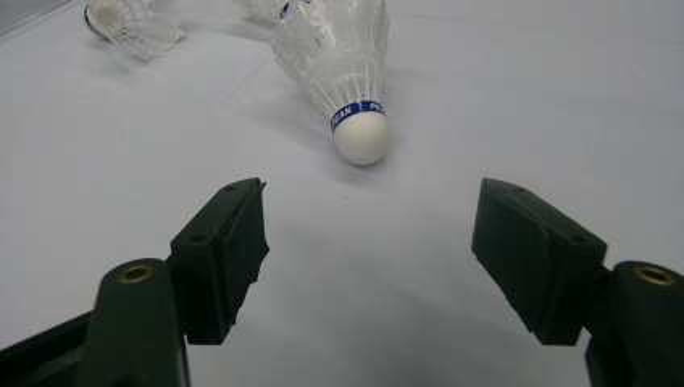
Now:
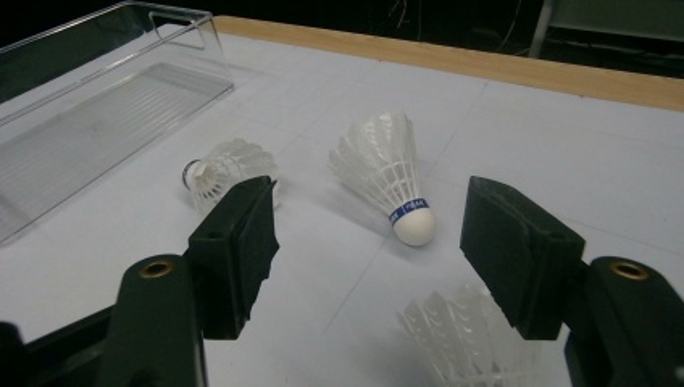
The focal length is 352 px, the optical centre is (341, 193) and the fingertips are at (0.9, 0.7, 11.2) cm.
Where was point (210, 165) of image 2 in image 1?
[111, 5]
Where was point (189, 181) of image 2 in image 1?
[92, 20]
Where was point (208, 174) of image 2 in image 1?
[112, 17]
